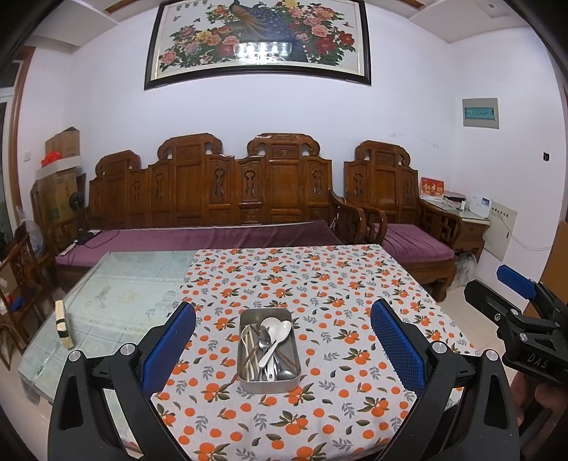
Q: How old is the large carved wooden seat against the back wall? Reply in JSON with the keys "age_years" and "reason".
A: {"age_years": null, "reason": "The photo doesn't show how old the seat is."}
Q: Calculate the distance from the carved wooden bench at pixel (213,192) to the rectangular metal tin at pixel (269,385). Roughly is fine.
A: 1384 mm
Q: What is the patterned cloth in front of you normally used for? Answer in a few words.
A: Covering and protecting a table.
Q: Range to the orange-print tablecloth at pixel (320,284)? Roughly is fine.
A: 707 mm
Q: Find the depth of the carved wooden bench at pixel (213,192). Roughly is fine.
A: 1481 mm
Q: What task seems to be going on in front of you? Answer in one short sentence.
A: Grippers seem to be about to pick up or sort utensils from a container on the table.
